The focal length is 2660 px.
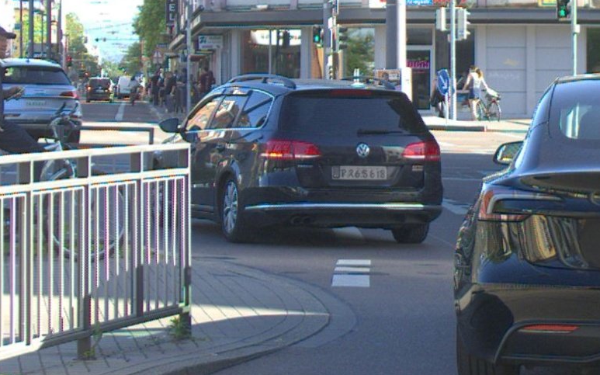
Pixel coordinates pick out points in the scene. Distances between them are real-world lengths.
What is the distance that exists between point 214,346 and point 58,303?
1962 mm

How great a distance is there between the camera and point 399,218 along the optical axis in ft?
72.0

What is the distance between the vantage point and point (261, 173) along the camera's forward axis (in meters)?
22.0

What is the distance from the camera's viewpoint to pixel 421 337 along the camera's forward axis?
48.7 feet

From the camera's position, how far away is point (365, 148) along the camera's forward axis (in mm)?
21852

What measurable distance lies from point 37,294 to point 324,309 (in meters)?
4.72

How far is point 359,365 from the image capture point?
43.3ft

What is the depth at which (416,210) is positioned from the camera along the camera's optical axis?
2202 cm

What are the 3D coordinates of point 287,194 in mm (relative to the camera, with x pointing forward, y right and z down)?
(21886, -105, 56)

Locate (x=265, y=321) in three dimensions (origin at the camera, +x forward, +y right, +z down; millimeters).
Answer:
(15059, -199, 752)

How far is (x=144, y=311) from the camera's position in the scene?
41.9ft

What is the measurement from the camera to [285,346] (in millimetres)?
13792

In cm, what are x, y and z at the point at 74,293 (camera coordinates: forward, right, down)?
(1200, -101, 47)

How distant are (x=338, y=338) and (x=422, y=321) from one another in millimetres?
1221

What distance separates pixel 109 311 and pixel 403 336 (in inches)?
110

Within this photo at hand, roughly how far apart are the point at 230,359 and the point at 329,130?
29.5 feet

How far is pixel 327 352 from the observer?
45.0 feet
